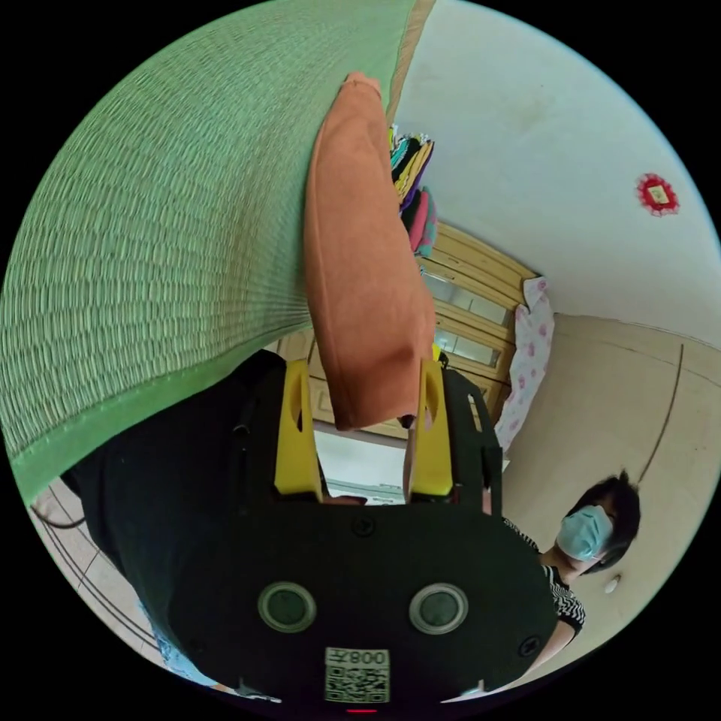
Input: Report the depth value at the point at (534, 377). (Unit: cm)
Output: 229.3cm.
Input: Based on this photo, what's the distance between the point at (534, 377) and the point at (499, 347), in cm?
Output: 75.6cm.
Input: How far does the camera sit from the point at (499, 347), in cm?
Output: 223.7cm.
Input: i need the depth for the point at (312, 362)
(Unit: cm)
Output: 192.3cm.
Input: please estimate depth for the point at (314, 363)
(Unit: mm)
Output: 1940mm.
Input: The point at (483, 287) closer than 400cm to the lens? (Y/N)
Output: Y.
